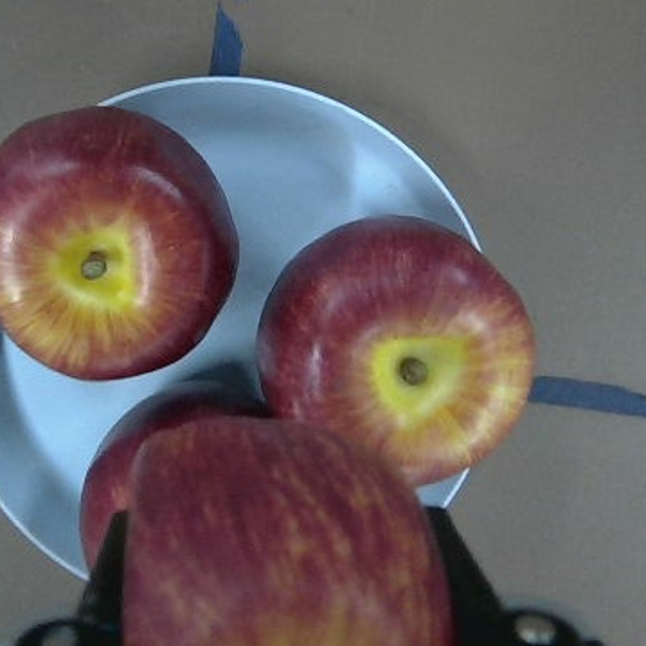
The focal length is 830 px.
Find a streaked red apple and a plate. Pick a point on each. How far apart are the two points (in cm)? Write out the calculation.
Streaked red apple: at (285, 564), depth ≈ 11.1 cm
Plate: at (301, 162), depth ≈ 27.5 cm
Offset across the image ≈ 7.3 cm
Depth offset = 27.5 - 11.1 = 16.4 cm
Distance = √(offset across the image² + depth offset²) = √(7.3² + 16.4²) = 18.0 cm
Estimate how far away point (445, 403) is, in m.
0.22
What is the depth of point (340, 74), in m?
0.28
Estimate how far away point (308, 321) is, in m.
0.22
